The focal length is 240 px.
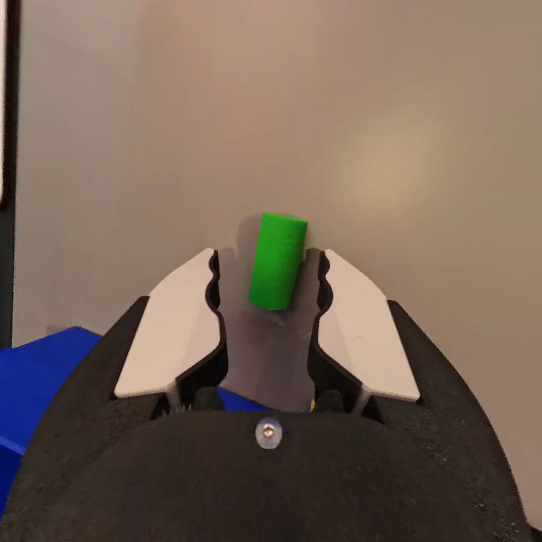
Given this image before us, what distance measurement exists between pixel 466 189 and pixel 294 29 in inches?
5.68

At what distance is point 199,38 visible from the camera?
6.11 inches

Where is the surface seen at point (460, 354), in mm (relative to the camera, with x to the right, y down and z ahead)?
(132, 58, 168)

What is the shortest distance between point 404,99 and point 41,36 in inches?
10.55

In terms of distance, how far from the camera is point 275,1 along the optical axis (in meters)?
0.142

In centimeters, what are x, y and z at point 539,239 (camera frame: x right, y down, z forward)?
(16.1, -1.9, 14.2)

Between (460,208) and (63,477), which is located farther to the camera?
(460,208)

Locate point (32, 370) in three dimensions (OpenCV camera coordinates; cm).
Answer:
(-17.3, 7.2, 17.5)

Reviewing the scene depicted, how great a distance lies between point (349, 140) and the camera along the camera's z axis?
0.151 metres

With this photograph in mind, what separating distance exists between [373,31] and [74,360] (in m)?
0.311

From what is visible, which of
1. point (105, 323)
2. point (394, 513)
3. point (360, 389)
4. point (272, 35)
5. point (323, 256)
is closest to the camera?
point (394, 513)

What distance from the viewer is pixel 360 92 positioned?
0.472 ft

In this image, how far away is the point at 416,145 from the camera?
144mm

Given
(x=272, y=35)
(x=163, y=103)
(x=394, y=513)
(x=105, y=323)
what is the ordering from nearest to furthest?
(x=394, y=513), (x=272, y=35), (x=163, y=103), (x=105, y=323)

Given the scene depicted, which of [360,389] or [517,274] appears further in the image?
[517,274]

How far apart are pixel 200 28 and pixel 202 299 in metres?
0.184

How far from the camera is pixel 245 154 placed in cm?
16.7

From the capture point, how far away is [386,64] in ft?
0.452

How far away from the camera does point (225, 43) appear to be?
153 mm

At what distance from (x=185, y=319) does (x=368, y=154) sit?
14.7cm

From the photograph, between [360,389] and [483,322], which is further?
[483,322]

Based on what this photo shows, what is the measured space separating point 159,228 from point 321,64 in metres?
0.162

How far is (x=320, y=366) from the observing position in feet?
0.237
